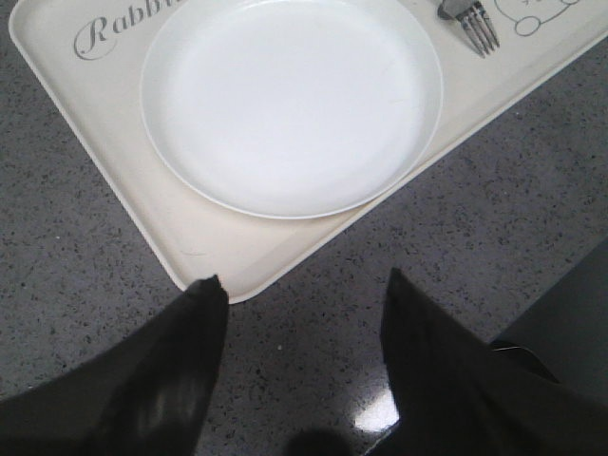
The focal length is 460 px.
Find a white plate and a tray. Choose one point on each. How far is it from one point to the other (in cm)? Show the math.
White plate: at (290, 108), depth ≈ 30.5 cm
Tray: at (83, 47), depth ≈ 32.7 cm
Difference across the image ≈ 15.2 cm
Depth difference = 32.7 - 30.5 = 2.2 cm
Distance = √(difference across the image² + depth difference²) = √(15.2² + 2.2²) = 15.4 cm
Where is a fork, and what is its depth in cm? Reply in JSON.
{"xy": [484, 32], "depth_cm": 32.1}
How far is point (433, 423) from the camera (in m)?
0.090
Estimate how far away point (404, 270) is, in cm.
26.8
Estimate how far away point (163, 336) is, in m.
0.087
